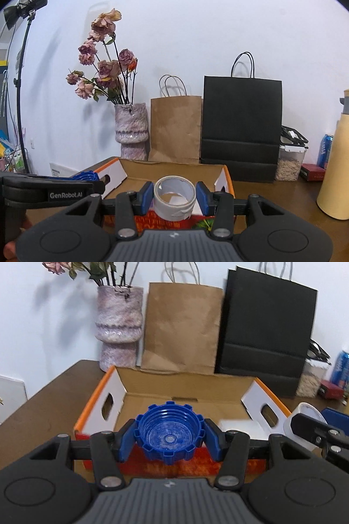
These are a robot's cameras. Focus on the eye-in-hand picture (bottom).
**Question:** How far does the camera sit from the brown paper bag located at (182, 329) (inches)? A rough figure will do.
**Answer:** 21 inches

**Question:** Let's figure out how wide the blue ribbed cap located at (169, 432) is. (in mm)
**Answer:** 49 millimeters

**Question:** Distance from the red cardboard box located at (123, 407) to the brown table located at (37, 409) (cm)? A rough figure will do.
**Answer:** 19 centimeters

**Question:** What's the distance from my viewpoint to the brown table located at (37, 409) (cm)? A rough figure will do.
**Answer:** 34 centimeters

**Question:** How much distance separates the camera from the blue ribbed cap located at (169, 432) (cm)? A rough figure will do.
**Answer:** 15 centimeters

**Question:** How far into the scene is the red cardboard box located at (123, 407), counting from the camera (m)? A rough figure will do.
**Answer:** 0.40 meters

